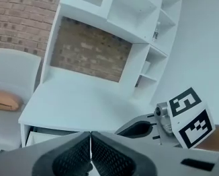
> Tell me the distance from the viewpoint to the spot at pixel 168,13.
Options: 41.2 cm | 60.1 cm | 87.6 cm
87.6 cm
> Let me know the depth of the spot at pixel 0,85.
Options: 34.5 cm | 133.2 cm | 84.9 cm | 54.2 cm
54.2 cm
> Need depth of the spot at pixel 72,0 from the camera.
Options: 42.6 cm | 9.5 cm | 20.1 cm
42.6 cm
